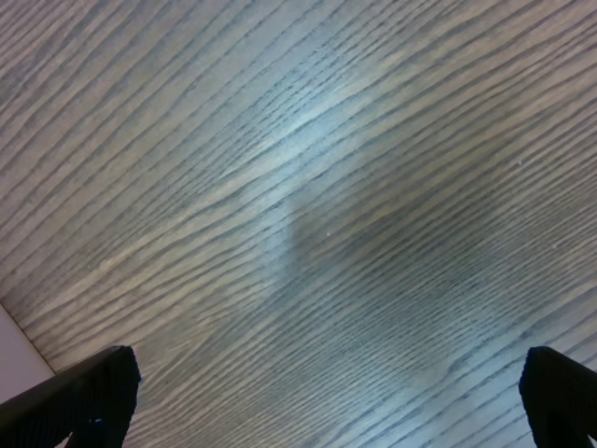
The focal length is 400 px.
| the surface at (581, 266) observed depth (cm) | 21.3 |
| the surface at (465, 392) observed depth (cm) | 23.4 |
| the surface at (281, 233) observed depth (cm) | 23.3 |
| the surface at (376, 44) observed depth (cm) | 20.9 |
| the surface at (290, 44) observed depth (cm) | 21.5 |
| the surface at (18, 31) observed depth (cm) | 23.5 |
